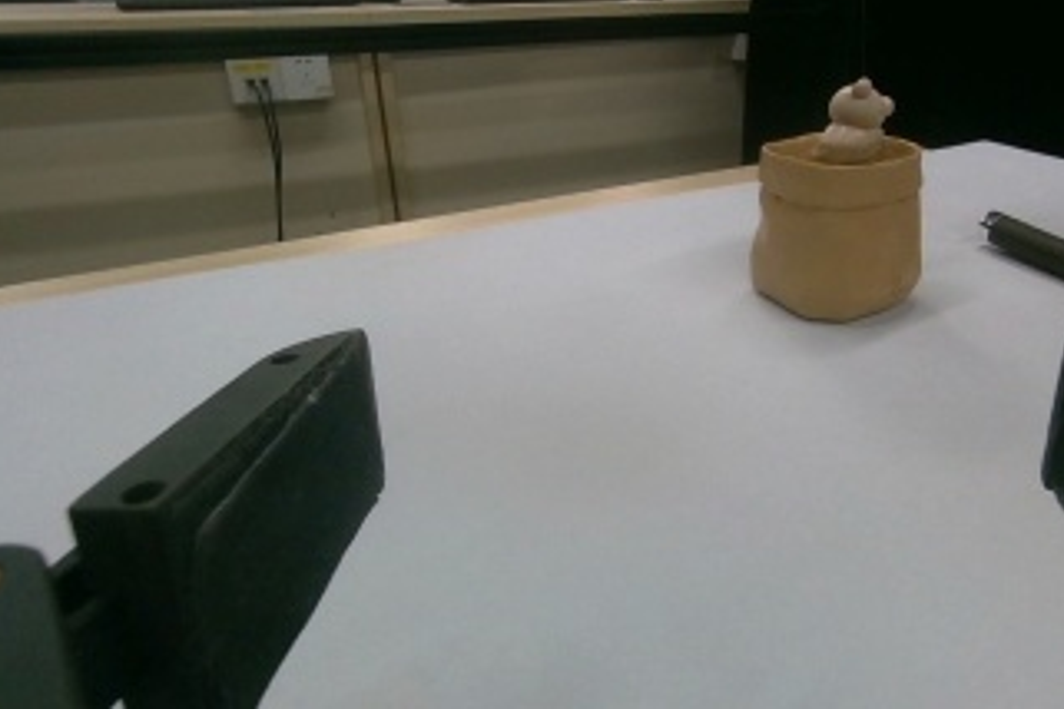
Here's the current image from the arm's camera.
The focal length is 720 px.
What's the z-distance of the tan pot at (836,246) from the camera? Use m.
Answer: Somewhere near 0.328 metres.
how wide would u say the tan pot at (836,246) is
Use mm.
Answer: About 75 millimetres across.
